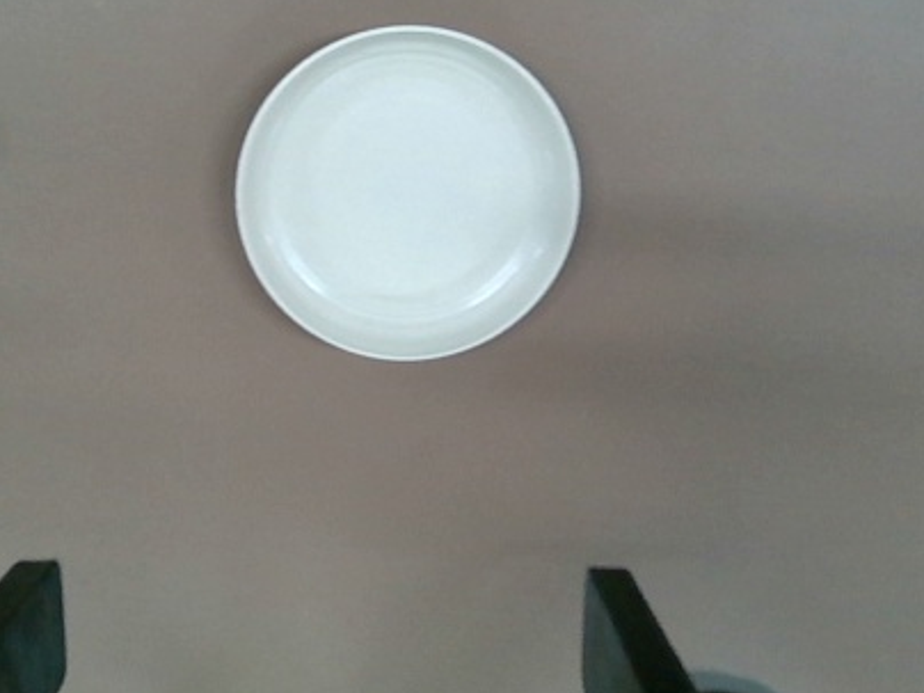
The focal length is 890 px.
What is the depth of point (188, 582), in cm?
61.0
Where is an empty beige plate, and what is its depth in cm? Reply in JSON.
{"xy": [408, 195], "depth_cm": 53.5}
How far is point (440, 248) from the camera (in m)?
0.545
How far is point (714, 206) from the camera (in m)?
0.547
